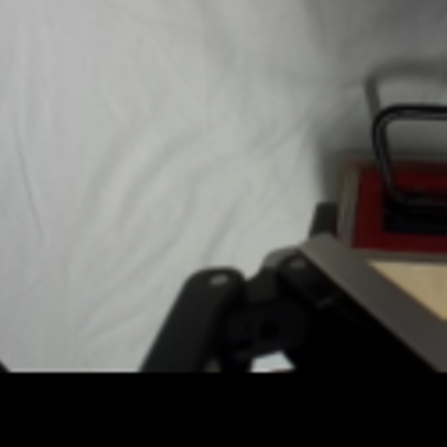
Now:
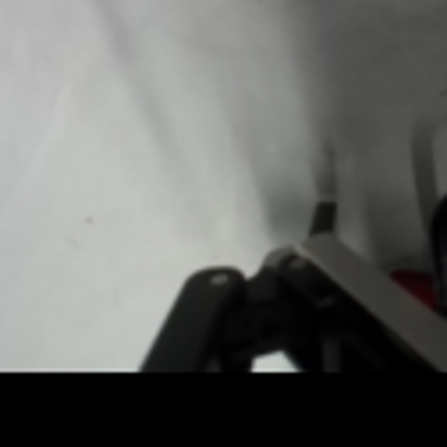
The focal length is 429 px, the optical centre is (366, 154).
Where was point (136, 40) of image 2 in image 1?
out of view
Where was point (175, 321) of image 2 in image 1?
on the gripper
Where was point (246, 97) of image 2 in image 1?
out of view
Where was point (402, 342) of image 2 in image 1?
on the gripper
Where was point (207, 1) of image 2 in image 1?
out of view
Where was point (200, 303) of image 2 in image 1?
on the gripper
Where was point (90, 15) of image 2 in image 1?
out of view
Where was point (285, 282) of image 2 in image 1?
on the gripper
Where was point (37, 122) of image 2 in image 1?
out of view
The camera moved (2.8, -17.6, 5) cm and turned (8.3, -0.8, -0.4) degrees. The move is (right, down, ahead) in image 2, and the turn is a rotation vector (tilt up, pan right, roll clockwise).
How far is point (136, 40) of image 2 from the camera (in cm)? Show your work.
Same point in image 1: out of view, so can't triangulate
Depth ≈ 15.6 cm
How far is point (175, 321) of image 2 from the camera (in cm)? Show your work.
Same point in image 1: it moves with the camera, so can't triangulate
Depth ≈ 8.7 cm
